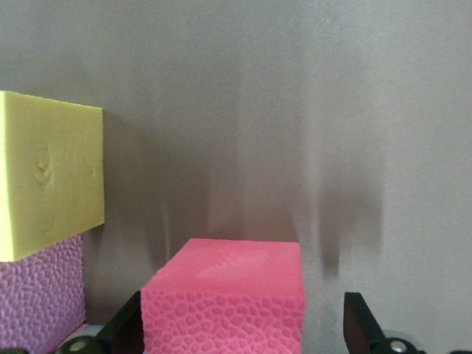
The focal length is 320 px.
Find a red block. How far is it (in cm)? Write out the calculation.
Position in the image: (224, 310)
Opposite edges: (141, 311), (304, 311)
Apparent span = 304 - 141 = 163 px
Physical span: about 5.8 cm
Depth = focal length * physical span / apparent span = 320 * 5.8 / 163 = 11.4 cm
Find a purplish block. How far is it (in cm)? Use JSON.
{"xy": [42, 293], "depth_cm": 15.2}
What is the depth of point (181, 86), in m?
0.163
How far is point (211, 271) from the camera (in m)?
0.131
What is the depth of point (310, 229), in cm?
17.0
